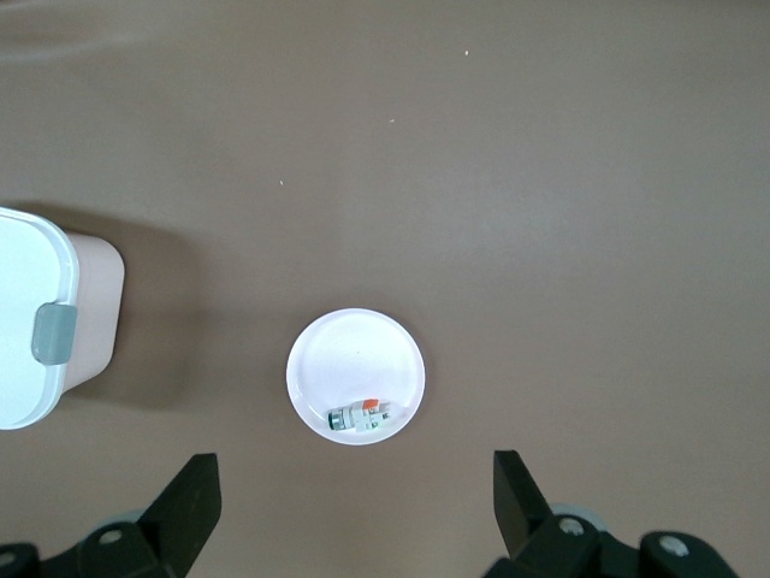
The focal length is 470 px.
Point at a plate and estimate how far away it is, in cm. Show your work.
Pixel: (354, 355)
Opposite edges: (286, 376), (424, 376)
Apparent size = 424 - 286 = 138 px
Actual size ≈ 18.3 cm
Distance = focal length * actual size / apparent size = 470 * 18.3 / 138 = 62.3 cm
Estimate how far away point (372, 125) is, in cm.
61.2
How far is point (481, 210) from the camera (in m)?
0.613
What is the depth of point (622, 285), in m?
0.611
